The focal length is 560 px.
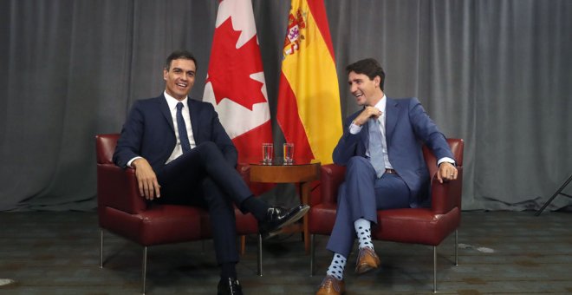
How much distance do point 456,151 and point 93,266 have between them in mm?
2053

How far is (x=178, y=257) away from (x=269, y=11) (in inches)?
93.6

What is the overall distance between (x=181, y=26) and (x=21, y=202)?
200cm

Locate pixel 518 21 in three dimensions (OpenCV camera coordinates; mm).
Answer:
(2089, -1132, 5008)

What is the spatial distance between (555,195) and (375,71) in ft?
8.51

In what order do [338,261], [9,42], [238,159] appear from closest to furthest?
[338,261]
[238,159]
[9,42]

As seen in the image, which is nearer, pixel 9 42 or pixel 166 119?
pixel 166 119

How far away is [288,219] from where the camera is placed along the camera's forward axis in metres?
2.49

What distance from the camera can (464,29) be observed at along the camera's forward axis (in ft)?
16.2

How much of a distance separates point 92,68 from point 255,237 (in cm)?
209

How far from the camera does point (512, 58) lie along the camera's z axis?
16.5ft

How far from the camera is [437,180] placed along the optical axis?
8.71 feet

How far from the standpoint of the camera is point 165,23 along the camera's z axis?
4.71m

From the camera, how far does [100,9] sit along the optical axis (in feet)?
15.4

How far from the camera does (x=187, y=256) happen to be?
3293mm

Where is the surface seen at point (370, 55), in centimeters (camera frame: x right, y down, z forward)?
(73, -80, 485)

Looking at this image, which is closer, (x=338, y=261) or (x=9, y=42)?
(x=338, y=261)

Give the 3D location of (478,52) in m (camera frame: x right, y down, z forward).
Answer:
(1.72, -0.85, 4.98)

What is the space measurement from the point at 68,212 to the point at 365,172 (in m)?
3.01

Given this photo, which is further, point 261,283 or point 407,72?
point 407,72

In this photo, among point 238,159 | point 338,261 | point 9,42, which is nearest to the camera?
point 338,261

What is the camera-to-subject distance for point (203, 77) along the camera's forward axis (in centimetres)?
475

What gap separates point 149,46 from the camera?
15.5 ft
